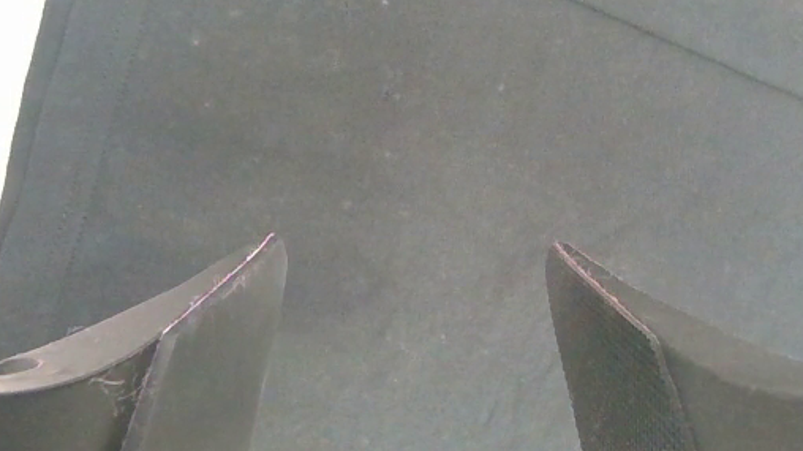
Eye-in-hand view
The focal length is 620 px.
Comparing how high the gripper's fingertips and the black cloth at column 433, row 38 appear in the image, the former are lower.
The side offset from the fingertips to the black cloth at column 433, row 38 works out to 7 mm to the right.
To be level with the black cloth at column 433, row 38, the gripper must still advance 90 mm.
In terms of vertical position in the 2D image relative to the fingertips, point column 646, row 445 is further down.
